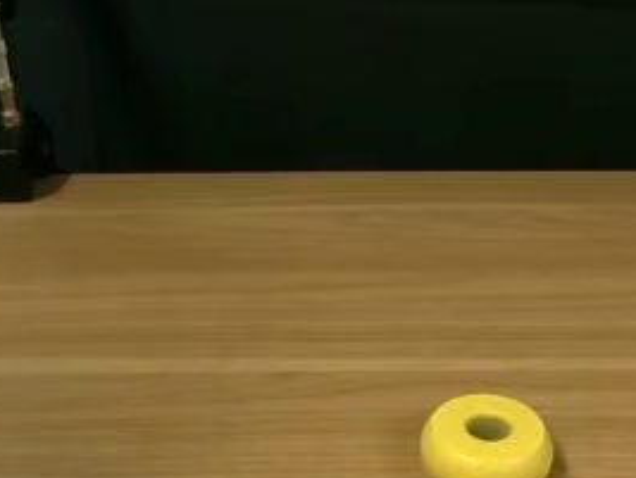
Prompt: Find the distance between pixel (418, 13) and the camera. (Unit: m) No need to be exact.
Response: 0.67 m.

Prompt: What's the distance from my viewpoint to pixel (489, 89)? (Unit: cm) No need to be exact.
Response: 68 cm.

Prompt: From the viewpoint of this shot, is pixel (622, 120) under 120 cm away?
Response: Yes.

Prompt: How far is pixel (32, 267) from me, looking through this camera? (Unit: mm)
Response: 511 mm.

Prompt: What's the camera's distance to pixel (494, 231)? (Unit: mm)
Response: 538 mm.

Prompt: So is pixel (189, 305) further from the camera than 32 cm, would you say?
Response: Yes.

